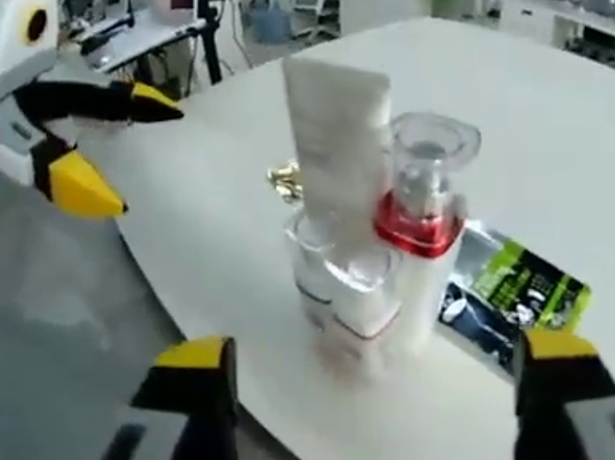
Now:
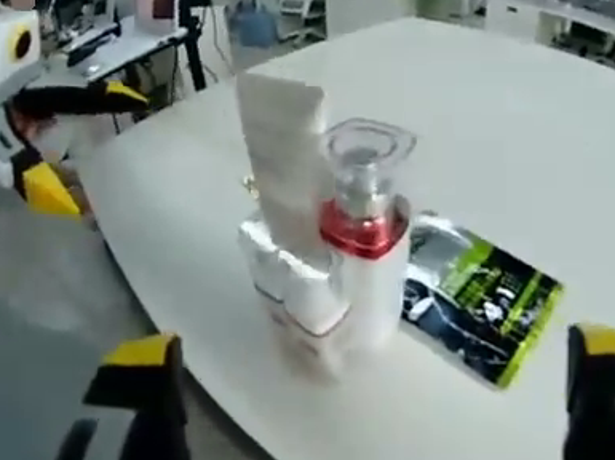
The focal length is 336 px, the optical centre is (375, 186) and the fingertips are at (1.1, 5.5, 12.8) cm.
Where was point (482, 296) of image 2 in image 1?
[514, 298]
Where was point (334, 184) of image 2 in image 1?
[393, 180]
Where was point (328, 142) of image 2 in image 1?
[393, 135]
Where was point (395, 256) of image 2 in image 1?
[449, 256]
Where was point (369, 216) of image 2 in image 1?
[429, 214]
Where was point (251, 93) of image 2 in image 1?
[303, 81]
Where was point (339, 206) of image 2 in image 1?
[399, 203]
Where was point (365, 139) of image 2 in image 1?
[432, 134]
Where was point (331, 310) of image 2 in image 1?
[382, 311]
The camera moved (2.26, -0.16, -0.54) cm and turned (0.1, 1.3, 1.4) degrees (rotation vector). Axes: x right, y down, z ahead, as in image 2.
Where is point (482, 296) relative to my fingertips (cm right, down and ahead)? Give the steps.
In image 1: (514, 298)
Lens distortion: too large to triangulate
Estimated depth ≈ 25.3 cm
Right of the camera ≈ 8.7 cm
Down from the camera ≈ 9.0 cm
Offset = (right, down, depth) − fingertips = (8.7, 9.0, 25.3) − (1.1, 5.5, 12.8) = (7.6, 3.5, 12.5) cm
Between the fingers? no
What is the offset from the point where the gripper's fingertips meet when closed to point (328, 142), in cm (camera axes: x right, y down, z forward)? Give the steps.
In image 1: (393, 135)
Lens distortion: small
Corrected for the turn = (393, 135) rotated by (-0.1, -1.3, -1.4) degrees = (384, 135)
Disparity in x = 384 − 328 = 56 px
Pixels from centre = 384 − 375 = 9 px
Depth = (focal length × move right − pixels from centre × move ahead) ÷ disparity = (336 × 2.26 − 9 × (-0.54)) ÷ 56 = (759.36 − (-4.86)) ÷ 56 = 764.22 ÷ 56 = 13.6 cm
Right of the camera = (x − centre x) × depth ÷ focal length = (328 − 375) × 13.6 ÷ 336 = -1.9 cm
Down from the camera = (y − centre y) × depth ÷ focal length = (142 − 186) × 13.6 ÷ 336 = -1.8 cm
Offset = (right, down, depth) − fingertips = (-1.9, -1.8, 13.6) − (1.1, 5.5, 12.8) = (-3.0, -7.3, 0.8) cm
Between the fingers? no
